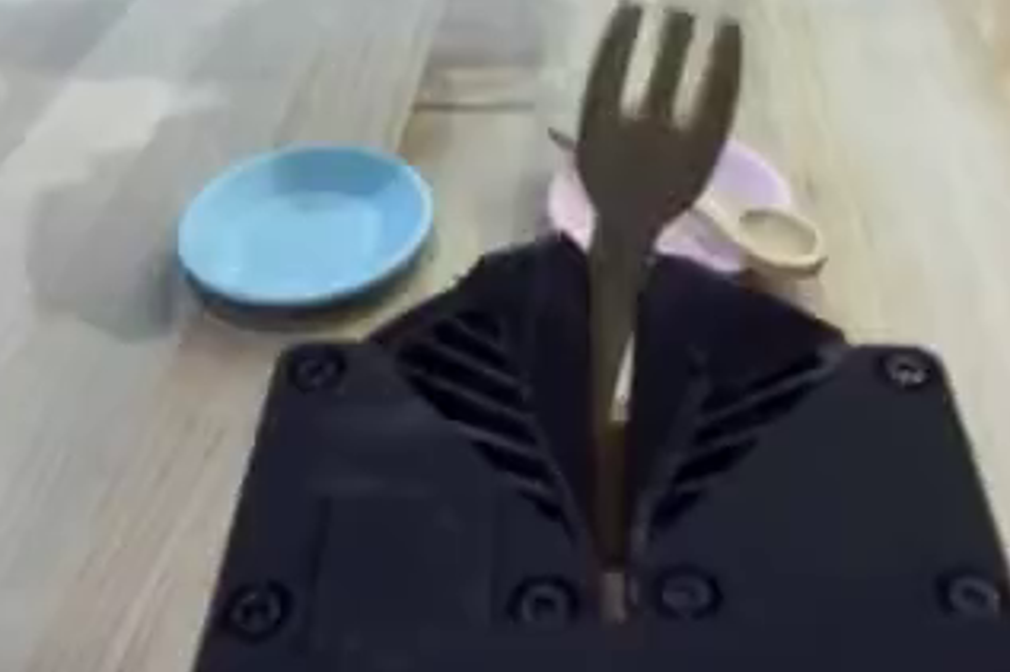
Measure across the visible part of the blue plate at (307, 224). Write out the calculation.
True size ≈ 7.8 cm
Edge pixels: (180, 227), (428, 227)
Apparent size = 428 − 180 = 248 px
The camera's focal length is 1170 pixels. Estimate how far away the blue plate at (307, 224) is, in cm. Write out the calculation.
Distance = focal length × true size ÷ apparent size = 1170 × 7.8 ÷ 248 = 36.8 cm
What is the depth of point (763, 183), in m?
0.39
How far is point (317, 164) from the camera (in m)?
0.40
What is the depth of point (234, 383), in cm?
32.8
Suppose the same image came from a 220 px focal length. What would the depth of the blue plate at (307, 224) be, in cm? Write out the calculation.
Distance = focal length × true size ÷ apparent size = 220 × 7.8 ÷ 248 = 6.9 cm
